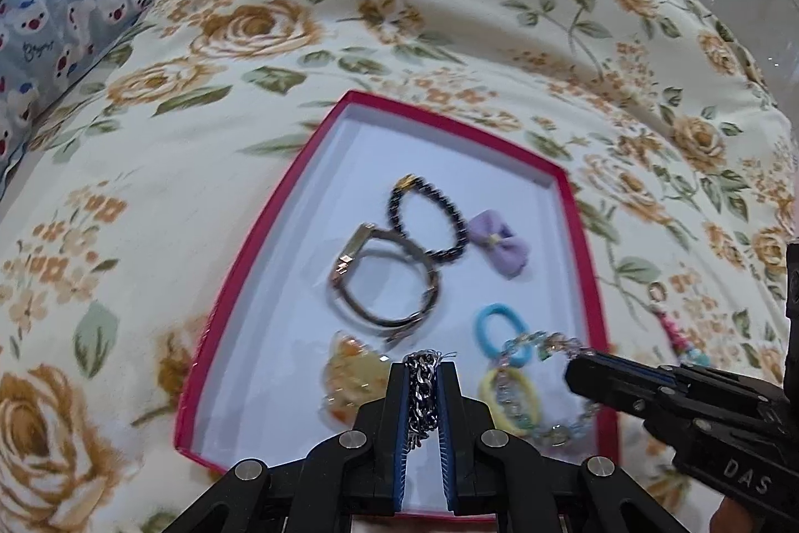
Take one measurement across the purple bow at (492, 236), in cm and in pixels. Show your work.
True span ≈ 4.9 cm
Opposite edges: (474, 217), (522, 268)
Apparent span = √((522 − 474)² + (268 − 217)²) = 70 px
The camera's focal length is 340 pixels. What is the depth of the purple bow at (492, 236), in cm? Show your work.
Distance = focal length × true span ÷ apparent span = 340 × 4.9 ÷ 70 = 23.8 cm
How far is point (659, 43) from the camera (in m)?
0.41
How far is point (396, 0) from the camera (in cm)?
35.9
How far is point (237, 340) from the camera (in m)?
0.15
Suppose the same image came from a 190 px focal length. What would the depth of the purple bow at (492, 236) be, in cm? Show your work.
Distance = focal length × true span ÷ apparent span = 190 × 4.9 ÷ 70 = 13.3 cm
